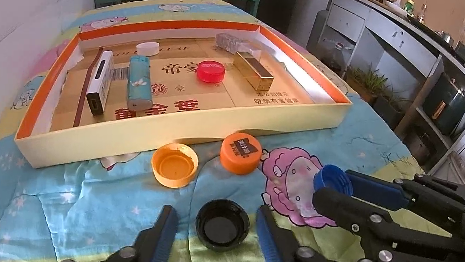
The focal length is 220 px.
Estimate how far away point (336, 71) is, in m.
1.299
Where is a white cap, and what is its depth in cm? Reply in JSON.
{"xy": [148, 49], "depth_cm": 23.7}
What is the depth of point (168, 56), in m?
0.247
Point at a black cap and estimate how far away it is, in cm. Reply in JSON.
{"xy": [222, 229], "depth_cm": 12.0}
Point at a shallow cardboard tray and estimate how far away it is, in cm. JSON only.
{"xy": [185, 131], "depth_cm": 15.0}
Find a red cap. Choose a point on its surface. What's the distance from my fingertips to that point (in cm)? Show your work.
Where the fingertips would meet: pixel (216, 211), depth ≈ 13.1 cm
Red cap: pixel (210, 71), depth ≈ 21.2 cm
Forward = object depth − fingertip depth = 21.2 − 13.1 = 8.1 cm
Right of the fingertips ≈ -0.6 cm
Down from the fingertips ≈ -12.2 cm
Distance = √(forward² + right² + down²) = √(8.1² + (-0.6)² + (-12.2)²) = 14.7 cm
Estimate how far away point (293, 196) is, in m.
0.147
